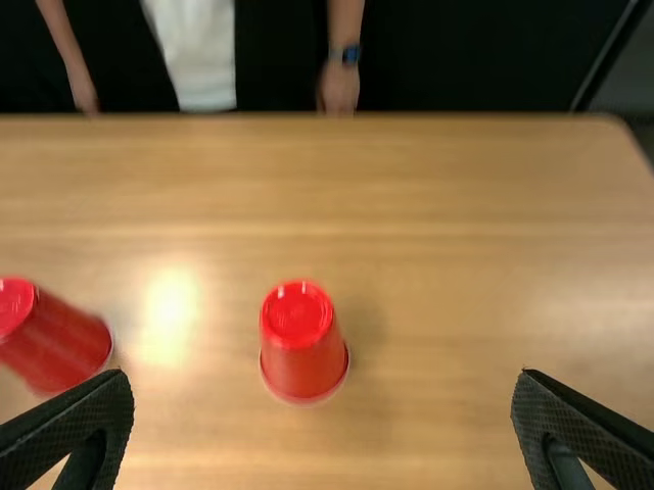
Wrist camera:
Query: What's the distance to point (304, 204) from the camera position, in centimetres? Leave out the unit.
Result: 54.8
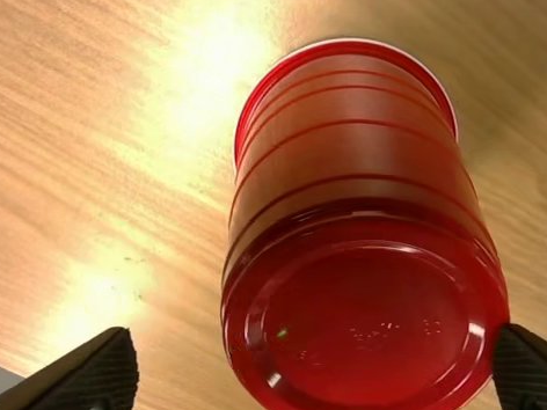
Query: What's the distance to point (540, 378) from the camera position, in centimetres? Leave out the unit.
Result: 6.7
